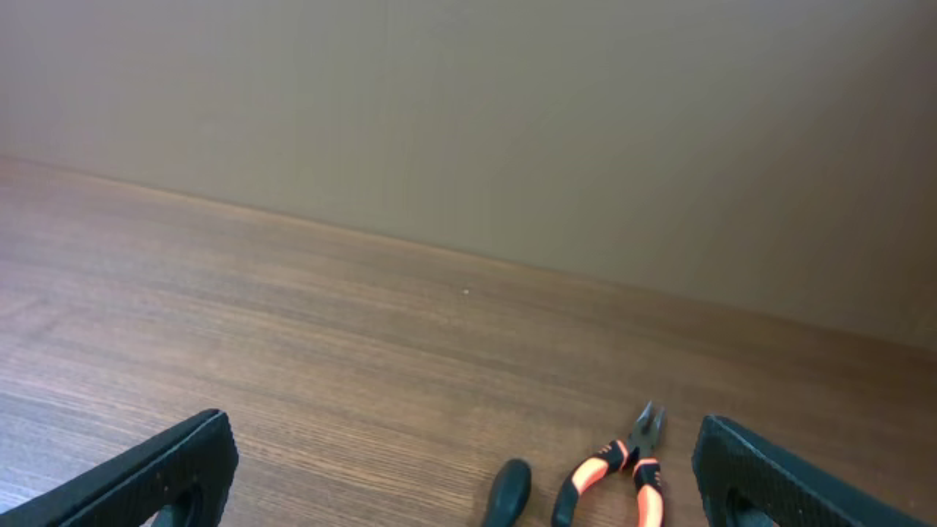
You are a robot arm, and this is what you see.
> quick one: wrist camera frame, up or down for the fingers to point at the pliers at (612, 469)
down
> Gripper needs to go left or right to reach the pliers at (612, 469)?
right
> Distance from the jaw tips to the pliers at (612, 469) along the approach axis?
16.9 cm
